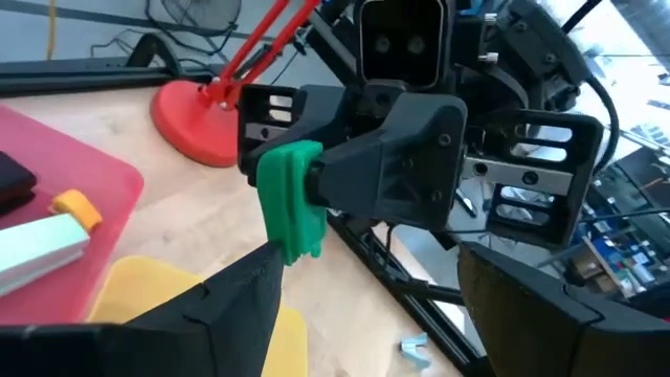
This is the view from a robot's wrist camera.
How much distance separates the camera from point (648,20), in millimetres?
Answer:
approx. 3162 mm
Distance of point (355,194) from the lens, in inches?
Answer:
approx. 4.5 in
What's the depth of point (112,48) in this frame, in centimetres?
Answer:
approx. 182.9 cm
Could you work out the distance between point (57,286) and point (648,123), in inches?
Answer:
approx. 197.6 in
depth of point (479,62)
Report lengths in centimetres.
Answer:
approx. 18.0 cm
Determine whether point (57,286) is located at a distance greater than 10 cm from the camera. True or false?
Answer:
true
